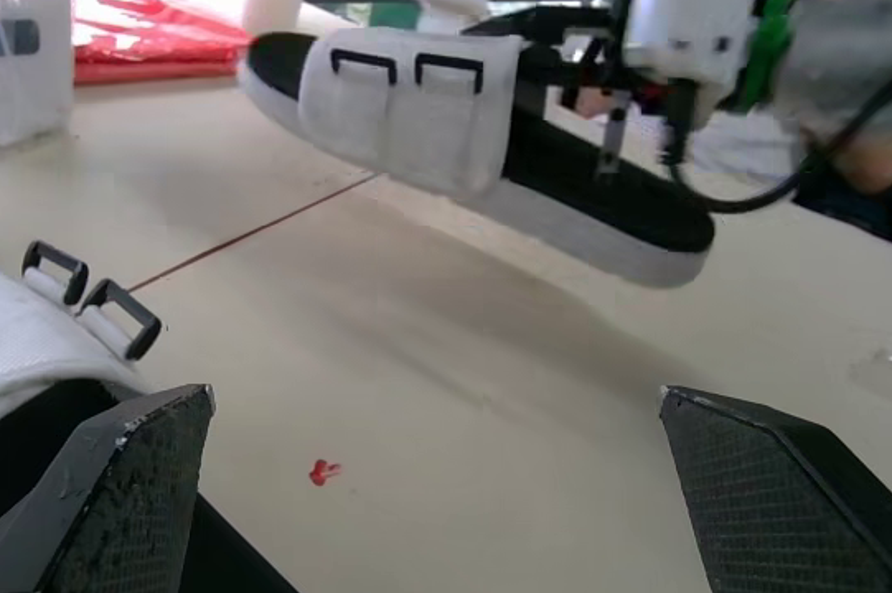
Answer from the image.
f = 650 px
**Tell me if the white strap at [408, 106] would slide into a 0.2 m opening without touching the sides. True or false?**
True

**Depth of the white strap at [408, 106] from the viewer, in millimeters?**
Roughly 295 mm

